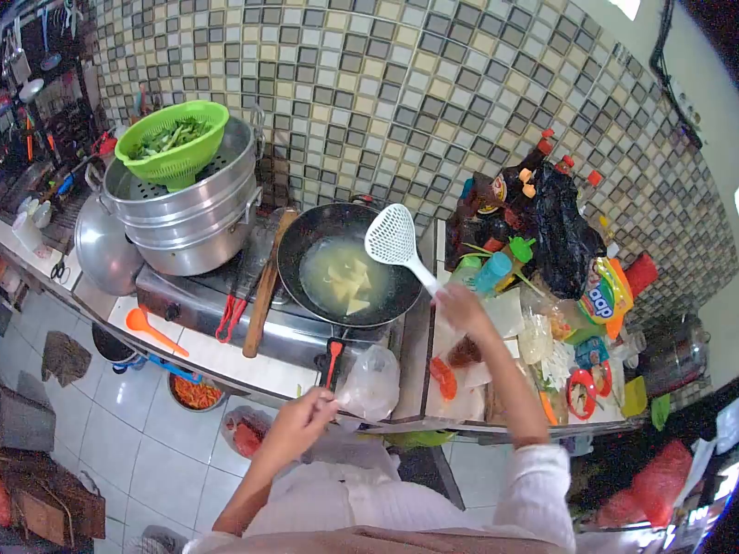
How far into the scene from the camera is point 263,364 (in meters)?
0.656

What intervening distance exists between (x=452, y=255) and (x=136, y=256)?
2.944 ft

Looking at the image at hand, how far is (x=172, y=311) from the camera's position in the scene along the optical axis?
622mm

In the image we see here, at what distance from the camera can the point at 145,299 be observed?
24.13 inches

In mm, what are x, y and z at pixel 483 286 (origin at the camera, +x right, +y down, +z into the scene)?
(250, 20, 587)

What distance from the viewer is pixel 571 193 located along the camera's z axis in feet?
1.604

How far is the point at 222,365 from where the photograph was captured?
0.650 metres

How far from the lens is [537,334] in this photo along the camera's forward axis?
0.608 m

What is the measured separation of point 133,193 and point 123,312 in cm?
39.1

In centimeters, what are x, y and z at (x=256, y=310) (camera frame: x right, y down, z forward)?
(-26.0, 7.8, 61.9)

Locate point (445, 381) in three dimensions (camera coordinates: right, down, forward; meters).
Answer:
(0.163, 0.220, 0.558)

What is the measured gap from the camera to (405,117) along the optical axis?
0.593 meters

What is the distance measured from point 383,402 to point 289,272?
1.238 feet

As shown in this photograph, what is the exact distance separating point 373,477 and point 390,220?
532mm

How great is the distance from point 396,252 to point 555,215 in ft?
1.223

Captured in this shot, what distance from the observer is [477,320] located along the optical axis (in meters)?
0.389

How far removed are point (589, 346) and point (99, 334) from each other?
2.072 meters

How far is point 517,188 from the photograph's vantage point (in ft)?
1.902
